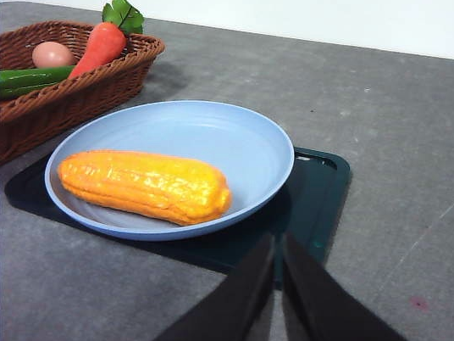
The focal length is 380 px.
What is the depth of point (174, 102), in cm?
40.4
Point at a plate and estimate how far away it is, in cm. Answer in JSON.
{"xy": [230, 136], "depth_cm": 38.9}
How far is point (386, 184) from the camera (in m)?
0.351
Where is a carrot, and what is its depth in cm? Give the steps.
Position in the image: (123, 19)
Opposite edges: (68, 75), (133, 7)
Size in pixels = sqrt((133 - 68)^2 + (75 - 7)^2) = 94 px
Real size ≈ 11.4 cm
Depth = focal length * real size / size in pixels = 380 * 11.4 / 94 = 46.1 cm
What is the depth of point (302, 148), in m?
0.399
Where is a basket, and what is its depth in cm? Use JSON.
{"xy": [30, 119], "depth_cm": 35.1}
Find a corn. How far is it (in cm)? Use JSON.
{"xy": [181, 191], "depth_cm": 26.2}
